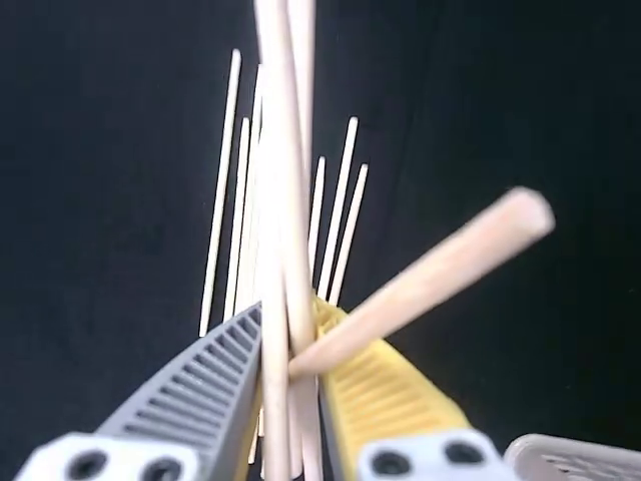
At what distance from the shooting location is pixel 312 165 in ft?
0.988

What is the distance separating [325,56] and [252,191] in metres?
0.104

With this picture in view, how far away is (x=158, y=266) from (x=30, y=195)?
0.342ft

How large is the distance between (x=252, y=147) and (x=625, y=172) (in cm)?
23.7

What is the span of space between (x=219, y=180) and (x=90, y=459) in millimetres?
245

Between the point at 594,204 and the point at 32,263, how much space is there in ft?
1.205

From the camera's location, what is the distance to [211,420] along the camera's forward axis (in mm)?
84

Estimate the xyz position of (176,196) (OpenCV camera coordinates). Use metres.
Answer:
(-0.089, -0.026, 0.307)

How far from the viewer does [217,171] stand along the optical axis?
30.6 centimetres

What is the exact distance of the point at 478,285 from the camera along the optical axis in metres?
0.285

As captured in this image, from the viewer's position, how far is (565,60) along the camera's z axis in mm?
295

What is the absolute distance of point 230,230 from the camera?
0.985ft

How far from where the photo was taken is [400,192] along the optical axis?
0.968ft

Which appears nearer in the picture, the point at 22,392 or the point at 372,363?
the point at 372,363

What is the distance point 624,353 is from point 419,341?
0.398 ft

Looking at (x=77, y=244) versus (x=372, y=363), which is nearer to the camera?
(x=372, y=363)

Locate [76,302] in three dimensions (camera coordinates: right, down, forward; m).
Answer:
(-0.155, 0.045, 0.303)

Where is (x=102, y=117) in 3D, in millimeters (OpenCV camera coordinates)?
(-143, -81, 316)

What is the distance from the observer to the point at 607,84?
292 millimetres

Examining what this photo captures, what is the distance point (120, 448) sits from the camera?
0.238 feet
